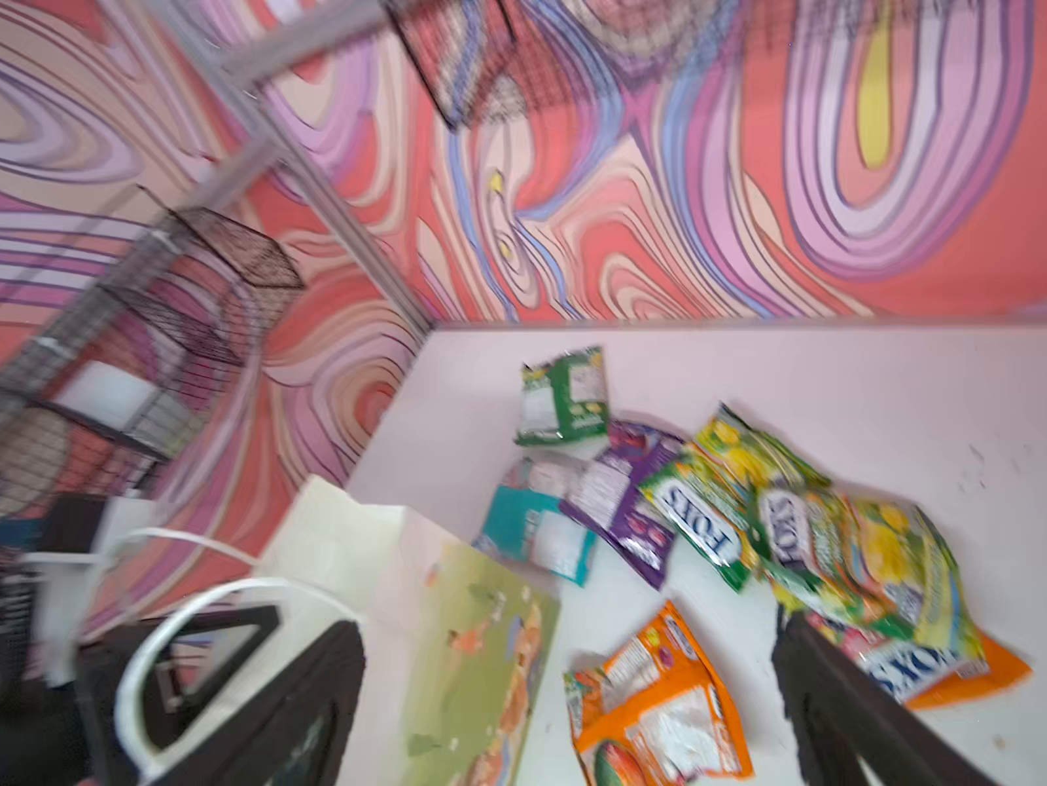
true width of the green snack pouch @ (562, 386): 12.2 centimetres
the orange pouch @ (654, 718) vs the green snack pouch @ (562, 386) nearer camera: the orange pouch
